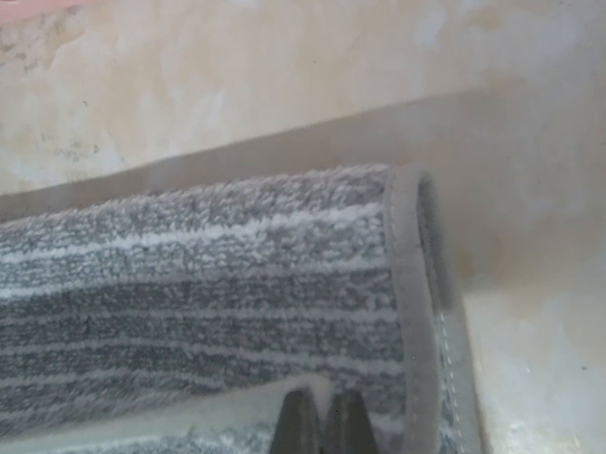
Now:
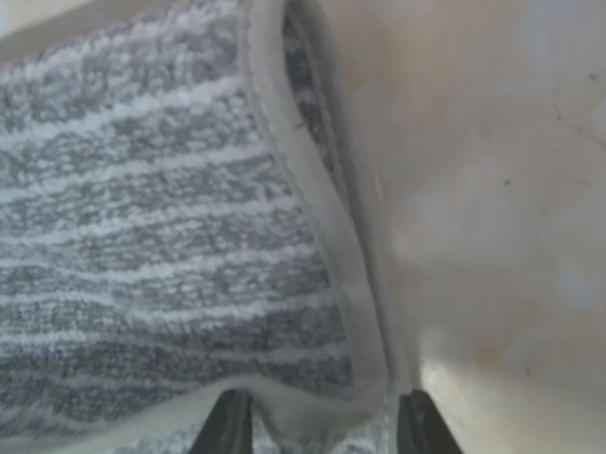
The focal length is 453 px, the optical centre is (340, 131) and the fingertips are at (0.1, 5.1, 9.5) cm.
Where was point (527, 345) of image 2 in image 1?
out of view
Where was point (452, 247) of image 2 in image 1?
[536, 409]
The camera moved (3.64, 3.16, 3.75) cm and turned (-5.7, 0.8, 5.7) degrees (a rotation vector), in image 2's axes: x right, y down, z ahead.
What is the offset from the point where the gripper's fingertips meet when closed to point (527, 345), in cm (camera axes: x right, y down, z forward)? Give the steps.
In image 1: out of view, so can't triangulate
Depth by eye ≈ 9.7 cm
Right of the camera ≈ 4.0 cm
Down from the camera ≈ 4.3 cm
Offset = (right, down, depth) - fingertips = (4.0, 4.3, 9.7) - (0.1, 5.1, 9.5) = (3.9, -0.8, 0.2) cm
Would closing now pinch that exact spot? maybe
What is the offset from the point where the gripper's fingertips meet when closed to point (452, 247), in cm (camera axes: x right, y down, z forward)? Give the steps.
In image 1: (536, 409)
Lens distortion: small
Corrected for the turn = (536, 409) rotated by (5.7, -0.8, -5.7) degrees = (542, 330)
Parallax in x = 542 - 452 = 90 px
Pixels from centre = 542 - 340 = 202 px
Depth = (focal length * move right - pixels from centre * move ahead) / parallax = (453 * 3.64 - 202 * 3.75) / 90 = (1648.92 - 757.5) / 90 = 891.42 / 90 = 9.9 cm
Right of the camera = (x - centre x) * depth / focal length = (452 - 340) * 9.9 / 453 = 2.4 cm
Down from the camera = (y - centre y) * depth / focal length = (247 - 131) * 9.9 / 453 = 2.5 cm
Offset = (right, down, depth) - fingertips = (2.4, 2.5, 9.9) - (0.1, 5.1, 9.5) = (2.3, -2.6, 0.4) cm
Would closing now pinch that exact spot? no
